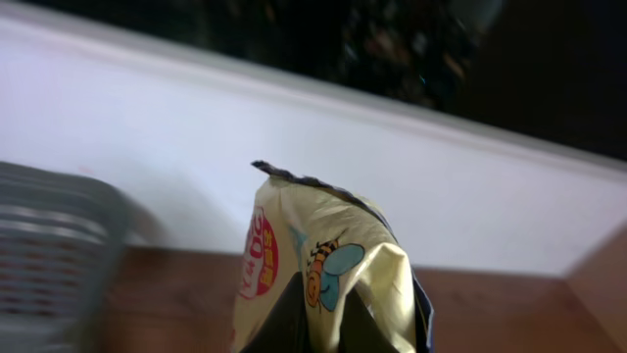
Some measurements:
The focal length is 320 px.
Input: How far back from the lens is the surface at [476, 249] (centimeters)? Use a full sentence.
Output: The estimated depth of the surface at [476, 249] from the camera is 80 cm.
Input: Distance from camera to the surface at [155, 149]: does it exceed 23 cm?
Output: yes
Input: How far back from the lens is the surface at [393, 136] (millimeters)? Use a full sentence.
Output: In this image, the depth of the surface at [393, 136] is roughly 529 mm.
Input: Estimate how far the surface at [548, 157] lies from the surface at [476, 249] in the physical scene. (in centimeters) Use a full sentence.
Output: The distance separating the surface at [476, 249] and the surface at [548, 157] is roughly 29 cm.
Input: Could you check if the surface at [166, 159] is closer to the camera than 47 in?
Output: yes
